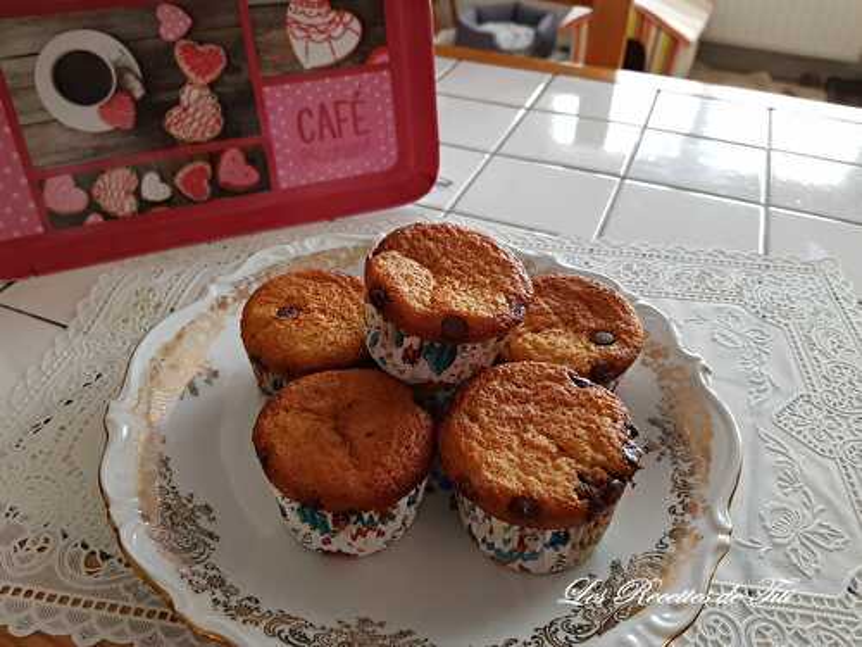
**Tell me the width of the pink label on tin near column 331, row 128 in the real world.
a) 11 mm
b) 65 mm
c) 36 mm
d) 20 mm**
b) 65 mm

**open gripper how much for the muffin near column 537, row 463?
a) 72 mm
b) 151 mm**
a) 72 mm

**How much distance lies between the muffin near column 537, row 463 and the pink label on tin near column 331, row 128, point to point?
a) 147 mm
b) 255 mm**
b) 255 mm

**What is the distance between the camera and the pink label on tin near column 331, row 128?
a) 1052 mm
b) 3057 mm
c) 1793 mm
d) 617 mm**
d) 617 mm

